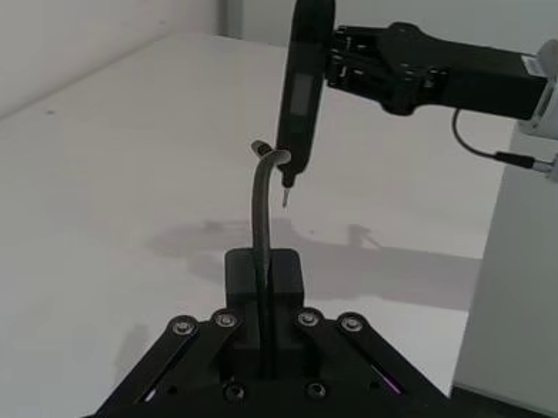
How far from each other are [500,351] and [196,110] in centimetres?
79.4

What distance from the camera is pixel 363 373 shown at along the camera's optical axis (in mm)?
138

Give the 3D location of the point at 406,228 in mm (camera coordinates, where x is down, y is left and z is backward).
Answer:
(18, -109, -493)

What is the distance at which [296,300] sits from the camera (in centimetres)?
15.9

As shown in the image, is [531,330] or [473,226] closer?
[473,226]

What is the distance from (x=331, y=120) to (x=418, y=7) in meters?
0.319

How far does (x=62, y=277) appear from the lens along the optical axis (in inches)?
16.47

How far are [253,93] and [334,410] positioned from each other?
65.7 cm

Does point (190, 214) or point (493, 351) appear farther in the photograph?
point (493, 351)

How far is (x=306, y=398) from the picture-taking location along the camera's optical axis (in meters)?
0.115

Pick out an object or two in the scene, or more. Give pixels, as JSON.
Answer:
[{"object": "cable", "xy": [260, 187]}]

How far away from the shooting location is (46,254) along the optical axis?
1.439ft

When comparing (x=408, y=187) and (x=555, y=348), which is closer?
(x=408, y=187)

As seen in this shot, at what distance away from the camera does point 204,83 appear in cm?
75.8

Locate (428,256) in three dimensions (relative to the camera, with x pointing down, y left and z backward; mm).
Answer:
(39, -121, -464)

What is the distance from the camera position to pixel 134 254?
1.465 ft

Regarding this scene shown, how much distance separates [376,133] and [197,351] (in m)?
0.541

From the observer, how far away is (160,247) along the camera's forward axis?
456 millimetres
